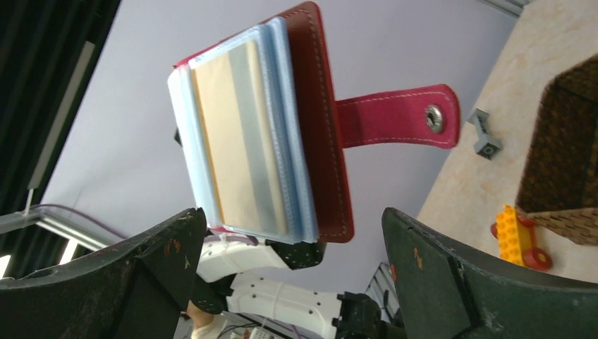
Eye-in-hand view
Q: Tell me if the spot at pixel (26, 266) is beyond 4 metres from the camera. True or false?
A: false
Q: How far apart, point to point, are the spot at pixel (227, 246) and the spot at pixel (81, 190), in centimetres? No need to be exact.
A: about 63 centimetres
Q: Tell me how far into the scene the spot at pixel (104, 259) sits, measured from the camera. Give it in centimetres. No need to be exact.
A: about 8 centimetres
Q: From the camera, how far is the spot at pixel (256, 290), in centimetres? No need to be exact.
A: about 53 centimetres
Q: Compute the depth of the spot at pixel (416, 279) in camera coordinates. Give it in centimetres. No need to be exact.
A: about 11 centimetres
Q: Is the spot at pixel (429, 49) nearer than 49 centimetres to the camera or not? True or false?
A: false
